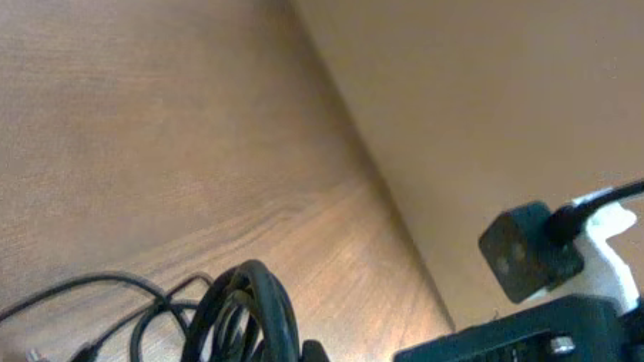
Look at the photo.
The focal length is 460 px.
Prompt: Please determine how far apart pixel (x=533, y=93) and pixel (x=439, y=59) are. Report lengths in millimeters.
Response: 174 mm

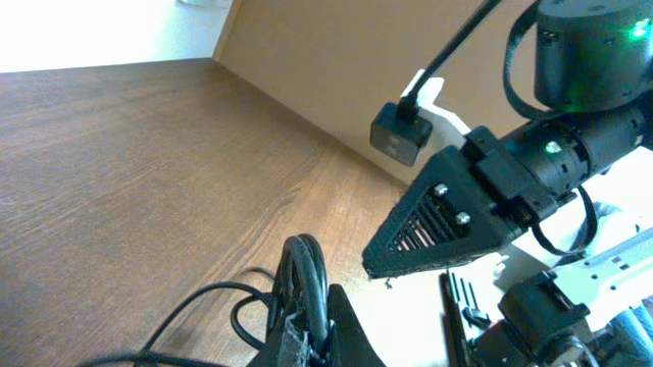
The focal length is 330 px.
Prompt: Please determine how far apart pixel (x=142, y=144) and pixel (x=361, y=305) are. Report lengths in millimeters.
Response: 384 mm

